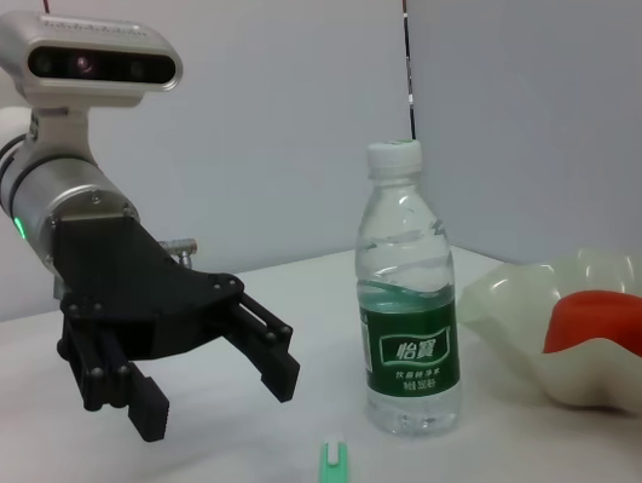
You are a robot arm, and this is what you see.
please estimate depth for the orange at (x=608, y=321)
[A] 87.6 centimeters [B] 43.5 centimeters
[B]
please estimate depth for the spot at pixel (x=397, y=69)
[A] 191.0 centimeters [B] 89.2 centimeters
[B]
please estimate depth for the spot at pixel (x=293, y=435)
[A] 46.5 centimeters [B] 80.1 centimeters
[A]
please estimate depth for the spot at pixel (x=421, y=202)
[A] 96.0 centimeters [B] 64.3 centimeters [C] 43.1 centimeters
[C]
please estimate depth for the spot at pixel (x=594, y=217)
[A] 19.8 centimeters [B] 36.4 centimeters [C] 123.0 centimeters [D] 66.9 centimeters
[D]
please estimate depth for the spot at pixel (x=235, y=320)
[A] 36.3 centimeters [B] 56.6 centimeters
[A]
